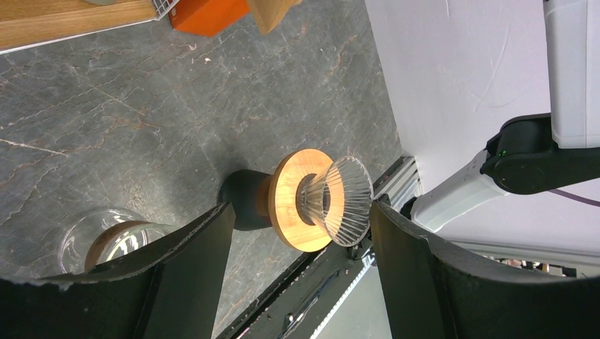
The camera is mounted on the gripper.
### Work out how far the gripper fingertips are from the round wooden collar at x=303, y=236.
The fingertips are 20.2 centimetres from the round wooden collar at x=303, y=236.

